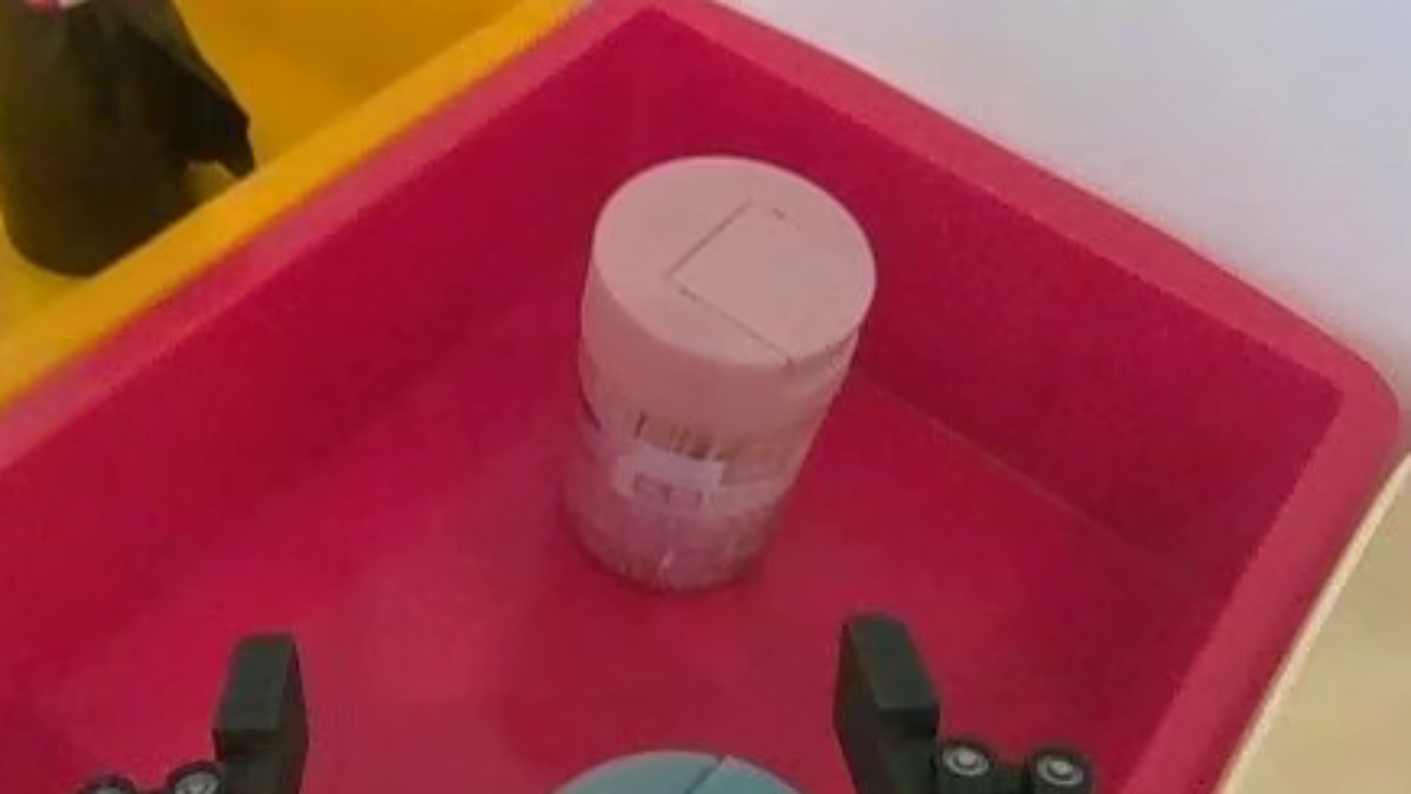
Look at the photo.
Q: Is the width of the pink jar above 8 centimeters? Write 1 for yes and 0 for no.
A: 0
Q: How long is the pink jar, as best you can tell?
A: Roughly 8.9 centimeters
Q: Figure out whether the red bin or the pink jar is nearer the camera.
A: The pink jar
